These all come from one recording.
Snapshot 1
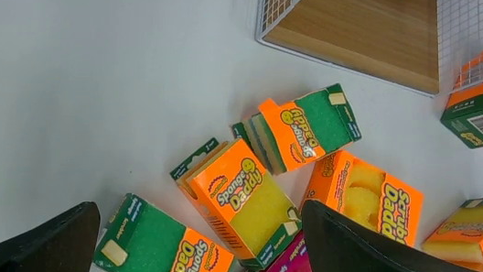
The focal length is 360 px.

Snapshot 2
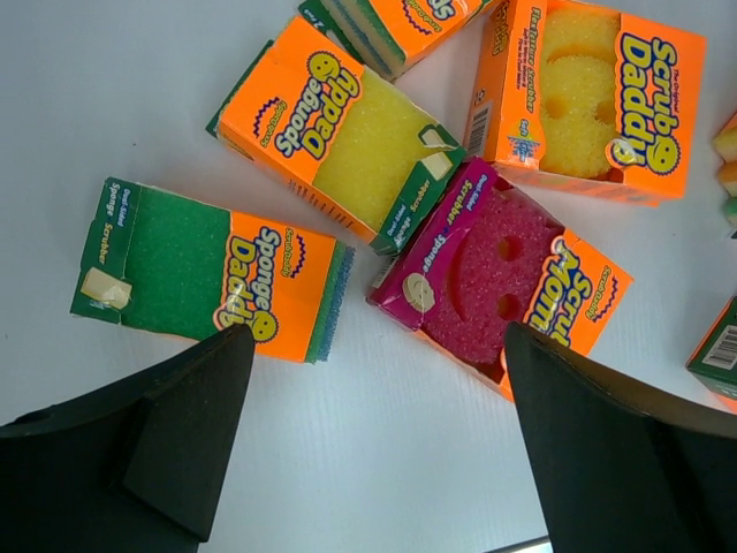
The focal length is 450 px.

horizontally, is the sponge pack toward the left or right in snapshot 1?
Left
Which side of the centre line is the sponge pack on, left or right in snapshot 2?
Left
